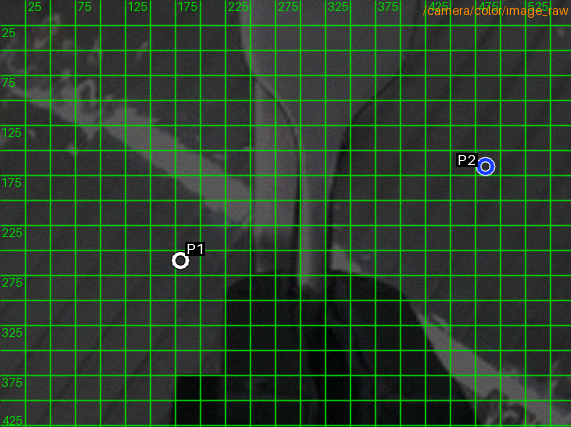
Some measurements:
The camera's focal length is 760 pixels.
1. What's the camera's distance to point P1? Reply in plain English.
That's 16 centimetres.
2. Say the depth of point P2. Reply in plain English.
Looks like 17 centimetres.
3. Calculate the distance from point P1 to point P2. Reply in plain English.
It comes to 7 centimetres.
